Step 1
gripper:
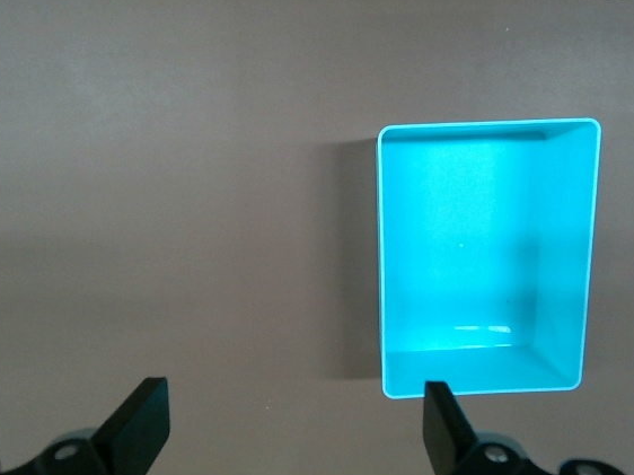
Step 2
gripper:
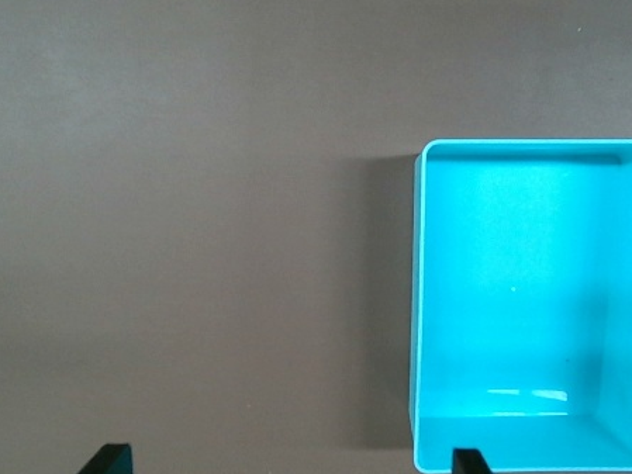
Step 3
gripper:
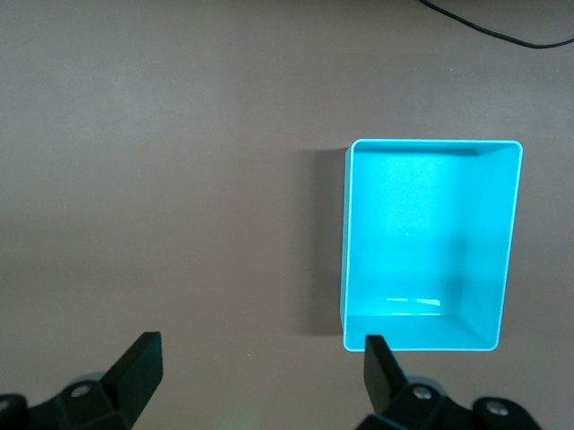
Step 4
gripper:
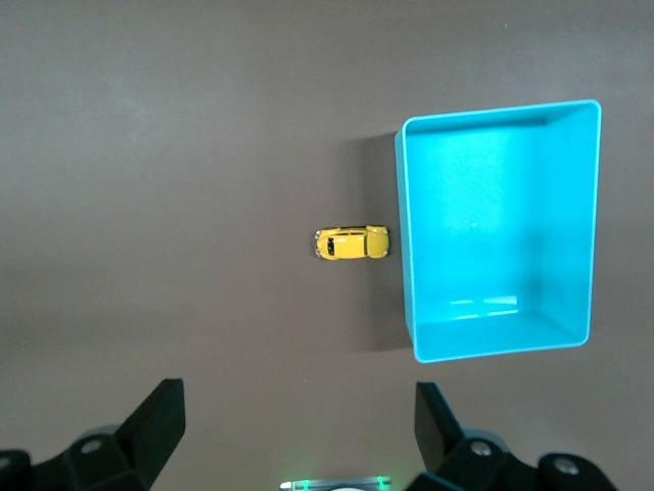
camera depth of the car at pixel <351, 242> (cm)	56.0
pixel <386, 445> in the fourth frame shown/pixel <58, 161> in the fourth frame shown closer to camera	pixel <58, 161> in the fourth frame shown
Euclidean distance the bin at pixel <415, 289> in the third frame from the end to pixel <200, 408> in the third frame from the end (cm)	28.6
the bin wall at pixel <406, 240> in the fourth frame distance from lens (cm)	54.6
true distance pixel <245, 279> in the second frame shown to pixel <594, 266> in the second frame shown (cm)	38.9
